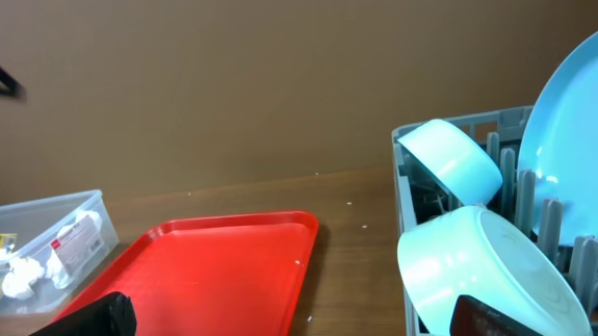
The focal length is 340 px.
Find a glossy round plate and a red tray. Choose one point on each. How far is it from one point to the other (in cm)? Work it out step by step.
Glossy round plate: pixel (574, 149), depth ≈ 32.5 cm
Red tray: pixel (208, 274), depth ≈ 43.7 cm
Difference across the image ≈ 41.1 cm
Depth difference = 43.7 - 32.5 = 11.2 cm
Straight-line distance = sqrt(difference across the image^2 + depth difference^2) = sqrt(41.1^2 + 11.2^2) = 42.6 cm
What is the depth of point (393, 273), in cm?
36.4
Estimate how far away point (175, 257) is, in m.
0.491
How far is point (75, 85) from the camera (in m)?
0.665
